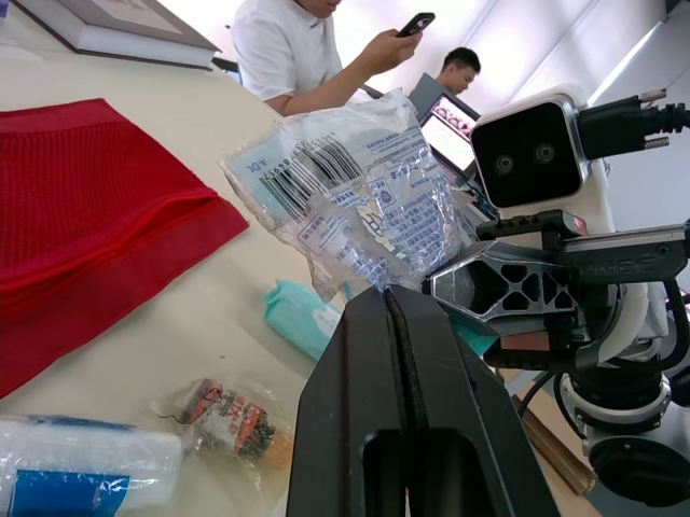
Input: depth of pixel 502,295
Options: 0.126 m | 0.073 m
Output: 0.126 m
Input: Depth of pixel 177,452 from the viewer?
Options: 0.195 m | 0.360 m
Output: 0.195 m
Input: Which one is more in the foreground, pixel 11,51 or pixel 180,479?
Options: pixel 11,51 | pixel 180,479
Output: pixel 180,479
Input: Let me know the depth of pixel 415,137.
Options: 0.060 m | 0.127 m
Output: 0.127 m
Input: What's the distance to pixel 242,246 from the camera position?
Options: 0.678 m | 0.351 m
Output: 0.351 m
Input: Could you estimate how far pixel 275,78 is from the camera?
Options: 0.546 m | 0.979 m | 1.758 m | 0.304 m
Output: 0.979 m
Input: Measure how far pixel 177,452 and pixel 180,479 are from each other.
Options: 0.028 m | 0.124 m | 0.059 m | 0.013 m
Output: 0.013 m
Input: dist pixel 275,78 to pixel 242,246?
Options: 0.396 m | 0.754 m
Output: 0.754 m
